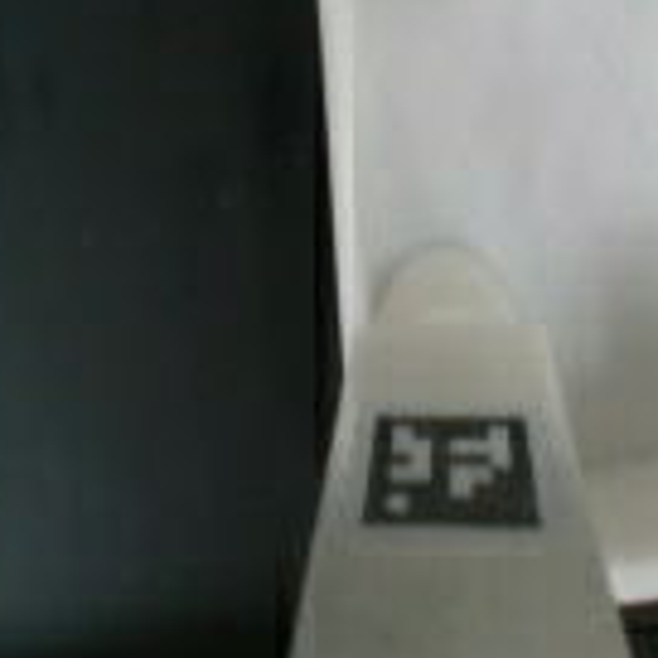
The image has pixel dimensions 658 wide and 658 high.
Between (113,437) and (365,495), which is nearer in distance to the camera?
(365,495)

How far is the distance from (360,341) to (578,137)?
0.056 metres

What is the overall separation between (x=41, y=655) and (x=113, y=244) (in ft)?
0.183

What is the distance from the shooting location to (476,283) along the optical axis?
0.467 feet

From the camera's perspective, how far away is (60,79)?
0.495ft

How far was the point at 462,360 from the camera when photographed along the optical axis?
10.5cm

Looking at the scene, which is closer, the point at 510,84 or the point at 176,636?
the point at 510,84

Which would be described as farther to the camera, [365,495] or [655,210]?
[655,210]

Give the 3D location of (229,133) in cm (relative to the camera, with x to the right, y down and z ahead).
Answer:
(-1.9, -2.1, 14.9)

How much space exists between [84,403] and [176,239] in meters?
0.028

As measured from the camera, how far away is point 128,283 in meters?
0.156

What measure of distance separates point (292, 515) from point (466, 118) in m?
0.058

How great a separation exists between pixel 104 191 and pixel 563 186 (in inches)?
3.47

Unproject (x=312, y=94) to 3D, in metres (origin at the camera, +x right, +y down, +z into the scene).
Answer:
(-0.003, -0.025, 0.146)

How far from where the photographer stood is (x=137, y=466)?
16.2 cm

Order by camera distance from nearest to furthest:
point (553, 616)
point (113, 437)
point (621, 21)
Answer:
point (553, 616)
point (621, 21)
point (113, 437)

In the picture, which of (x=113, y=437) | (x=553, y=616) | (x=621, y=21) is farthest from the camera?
(x=113, y=437)

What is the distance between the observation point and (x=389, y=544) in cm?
7.9

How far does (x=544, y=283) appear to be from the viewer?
145 mm

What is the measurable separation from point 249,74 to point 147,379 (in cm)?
4.1

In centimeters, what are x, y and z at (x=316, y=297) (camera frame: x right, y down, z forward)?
(-0.2, -0.3, 15.2)

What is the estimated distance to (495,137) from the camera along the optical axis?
141 mm

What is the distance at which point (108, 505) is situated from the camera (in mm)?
164
